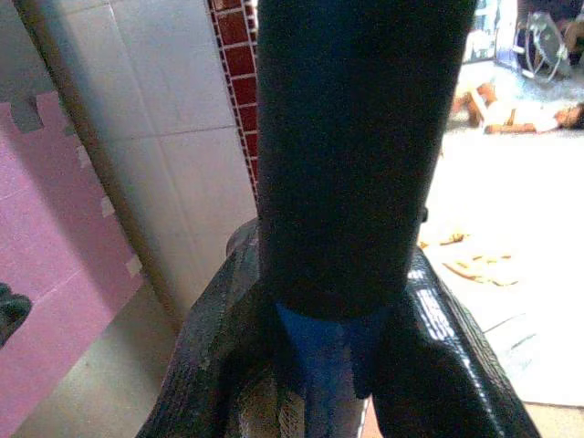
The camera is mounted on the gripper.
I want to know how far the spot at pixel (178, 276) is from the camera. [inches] 36.3 in
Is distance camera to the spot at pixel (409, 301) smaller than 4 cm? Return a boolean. False
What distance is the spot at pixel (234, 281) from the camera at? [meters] 0.066 m
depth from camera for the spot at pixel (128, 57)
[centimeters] 68.4 cm
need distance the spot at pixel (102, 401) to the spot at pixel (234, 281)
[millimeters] 757 mm
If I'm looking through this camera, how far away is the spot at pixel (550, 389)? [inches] 34.8 in
